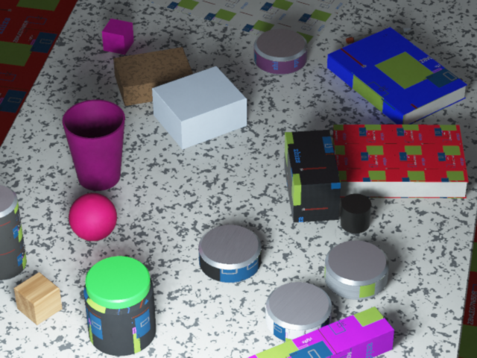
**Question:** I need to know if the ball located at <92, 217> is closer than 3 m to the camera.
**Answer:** yes

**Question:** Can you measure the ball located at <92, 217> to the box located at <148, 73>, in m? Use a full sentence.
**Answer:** The distance separating the ball located at <92, 217> and the box located at <148, 73> is roughly 0.35 m.

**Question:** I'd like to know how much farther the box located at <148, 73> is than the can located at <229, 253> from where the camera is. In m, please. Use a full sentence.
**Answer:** The additional distance from the camera to the box located at <148, 73>, beyond the can located at <229, 253>, is 0.30 m.

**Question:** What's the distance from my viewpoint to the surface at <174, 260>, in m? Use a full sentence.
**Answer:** The surface at <174, 260> sits 1.94 m from the camera.

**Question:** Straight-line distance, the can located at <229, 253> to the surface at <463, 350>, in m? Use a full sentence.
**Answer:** The can located at <229, 253> and the surface at <463, 350> are 0.91 m apart.

